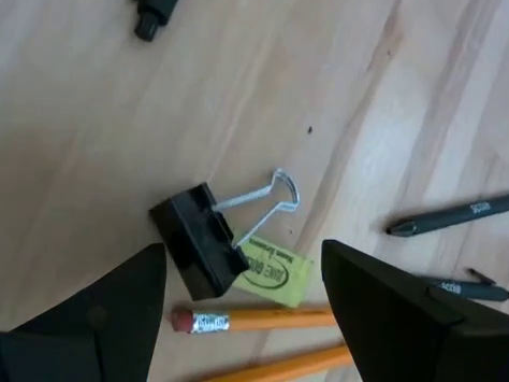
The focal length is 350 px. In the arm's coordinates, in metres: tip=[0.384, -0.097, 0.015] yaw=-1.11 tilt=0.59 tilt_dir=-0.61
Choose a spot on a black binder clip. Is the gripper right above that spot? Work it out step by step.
Black binder clip: pixel (201, 241)
Spot straight below the gripper: (241, 252)
Error right in the image ≈ -0.015 m
Error up in the image ≈ 0.006 m
Image right, in the arm's axes = (cos(yaw), sin(yaw)) = (cos(-1.11), sin(-1.11)) = (0.445, -0.896)
Image up, in the arm's axes = (-sin(yaw), cos(yaw)) = (0.896, 0.445)
Move = error right * image right + error up * image up = -0.015 * (0.445, -0.896) + 0.006 * (0.896, 0.445) = (-0.001, 0.016) m
New position = tip + move = (0.384, -0.097) + (-0.001, 0.016) = (0.383, -0.081) m
Length of the move = sqrt((-0.001)^2 + 0.016^2) = 0.016 m
Lined up (within 0.02 m)? 0.016 < 0.02, so yes
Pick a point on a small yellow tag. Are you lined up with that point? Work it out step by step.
Small yellow tag: pixel (271, 273)
Spot straight below the gripper: (241, 252)
Error right in the image ≈ 0.020 m
Error up in the image ≈ -0.012 m
Image right, in the arm's axes = (cos(yaw), sin(yaw)) = (cos(-1.11), sin(-1.11)) = (0.445, -0.896)
Image up, in the arm's axes = (-sin(yaw), cos(yaw)) = (0.896, 0.445)
Move = error right * image right + error up * image up = 0.020 * (0.445, -0.896) + (-0.012) * (0.896, 0.445) = (-0.002, -0.023) m
New position = tip + move = (0.384, -0.097) + (-0.002, -0.023) = (0.382, -0.120) m
Length of the move = sqrt((-0.002)^2 + (-0.023)^2) = 0.023 m
Lined up (within 0.02 m)? 0.023 >= 0.02, so no
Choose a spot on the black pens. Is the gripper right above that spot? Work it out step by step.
Black pens: pixel (464, 213)
Spot straight below the gripper: (241, 252)
Error right in the image ≈ 0.142 m
Error up in the image ≈ 0.002 m
Image right, in the arm's axes = (cos(yaw), sin(yaw)) = (cos(-1.11), sin(-1.11)) = (0.445, -0.896)
Image up, in the arm's axes = (-sin(yaw), cos(yaw)) = (0.896, 0.445)
Move = error right * image right + error up * image up = 0.142 * (0.445, -0.896) + 0.002 * (0.896, 0.445) = (0.065, -0.126) m
New position = tip + move = (0.384, -0.097) + (0.065, -0.126) = (0.449, -0.223) m
Length of the move = sqrt(0.065^2 + (-0.126)^2) = 0.142 m
Lined up (within 0.02 m)? 0.142 >= 0.02, so no
